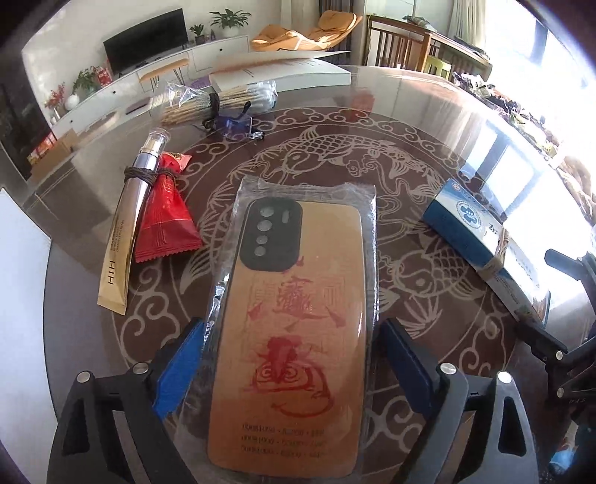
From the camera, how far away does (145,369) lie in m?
0.068

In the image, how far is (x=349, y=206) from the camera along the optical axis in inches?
5.26

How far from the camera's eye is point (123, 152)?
0.229m

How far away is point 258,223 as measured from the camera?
0.134 metres

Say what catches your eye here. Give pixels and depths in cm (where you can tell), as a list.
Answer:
- round glass bench (428, 123)
- gold tube (127, 231): 13.4 cm
- red sachet (166, 220): 13.6 cm
- phone case (294, 320): 10.7 cm

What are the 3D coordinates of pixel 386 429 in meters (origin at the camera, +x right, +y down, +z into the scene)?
(0.055, 0.100, 0.098)

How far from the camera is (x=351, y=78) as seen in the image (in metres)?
0.325

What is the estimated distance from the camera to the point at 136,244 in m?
0.138

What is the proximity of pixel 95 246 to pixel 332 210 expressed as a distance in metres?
0.212

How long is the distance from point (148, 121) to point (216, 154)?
0.662ft

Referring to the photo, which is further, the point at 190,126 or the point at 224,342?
the point at 190,126

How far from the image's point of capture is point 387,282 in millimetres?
141

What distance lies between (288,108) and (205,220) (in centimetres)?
19.5

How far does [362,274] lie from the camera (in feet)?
0.380

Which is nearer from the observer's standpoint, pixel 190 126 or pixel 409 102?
pixel 190 126

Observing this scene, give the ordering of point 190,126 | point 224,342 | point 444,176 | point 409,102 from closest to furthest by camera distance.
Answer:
point 224,342 → point 444,176 → point 190,126 → point 409,102

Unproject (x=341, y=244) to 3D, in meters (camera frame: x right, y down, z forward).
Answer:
(0.026, -0.007, 0.121)

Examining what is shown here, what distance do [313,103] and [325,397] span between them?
0.322 metres
